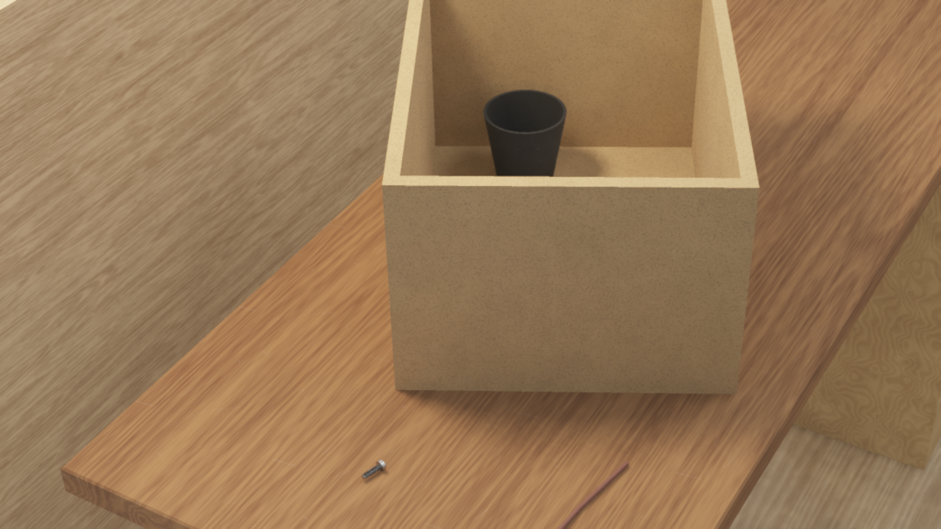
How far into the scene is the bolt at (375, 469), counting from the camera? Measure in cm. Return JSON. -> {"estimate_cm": 133}
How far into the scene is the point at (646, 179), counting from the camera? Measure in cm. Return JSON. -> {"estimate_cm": 129}
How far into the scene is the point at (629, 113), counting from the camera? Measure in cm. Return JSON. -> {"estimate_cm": 169}
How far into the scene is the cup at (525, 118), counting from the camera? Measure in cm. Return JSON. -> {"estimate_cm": 168}
